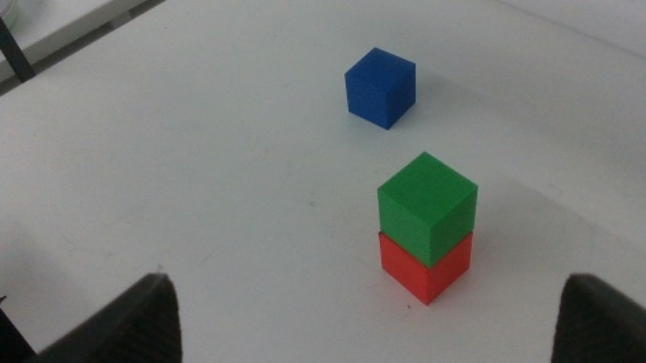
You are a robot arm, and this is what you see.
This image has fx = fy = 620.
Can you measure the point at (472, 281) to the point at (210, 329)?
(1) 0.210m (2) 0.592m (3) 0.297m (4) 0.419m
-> 1
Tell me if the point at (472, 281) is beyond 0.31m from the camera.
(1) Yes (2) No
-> 1
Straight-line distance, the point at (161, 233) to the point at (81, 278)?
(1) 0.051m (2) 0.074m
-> 2
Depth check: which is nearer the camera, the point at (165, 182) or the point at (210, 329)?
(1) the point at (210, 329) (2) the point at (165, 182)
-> 1
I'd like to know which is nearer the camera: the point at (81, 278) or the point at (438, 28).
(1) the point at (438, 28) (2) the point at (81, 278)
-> 2
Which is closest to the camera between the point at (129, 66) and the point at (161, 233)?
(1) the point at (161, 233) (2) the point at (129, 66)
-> 1
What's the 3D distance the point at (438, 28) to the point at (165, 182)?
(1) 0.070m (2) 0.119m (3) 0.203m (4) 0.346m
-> 4
